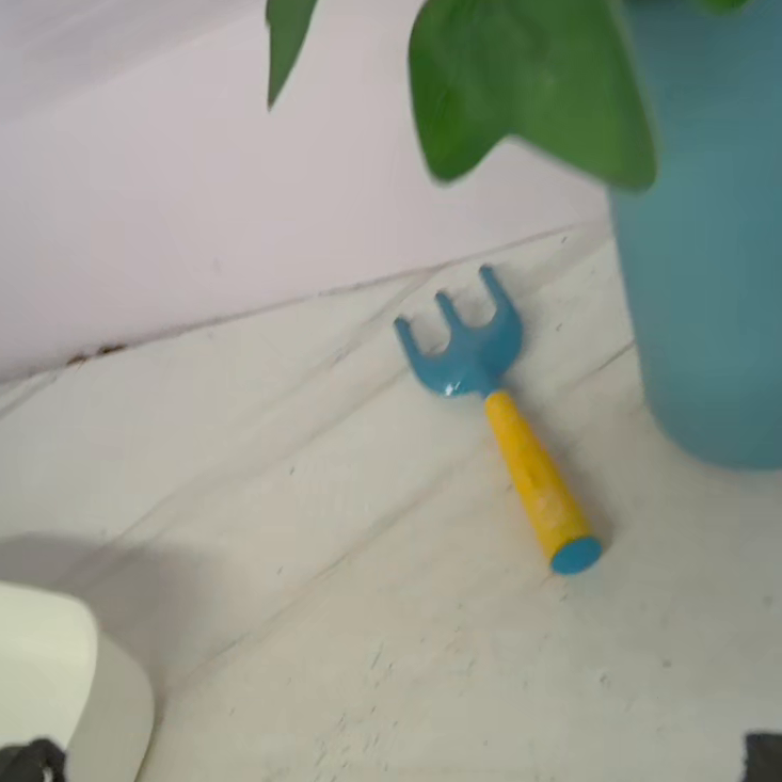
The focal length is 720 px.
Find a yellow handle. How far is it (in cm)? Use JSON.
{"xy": [572, 549], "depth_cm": 32.5}
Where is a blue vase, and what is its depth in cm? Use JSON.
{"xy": [743, 242], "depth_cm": 24.3}
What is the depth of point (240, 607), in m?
0.408
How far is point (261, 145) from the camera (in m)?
0.471
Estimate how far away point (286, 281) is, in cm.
55.4
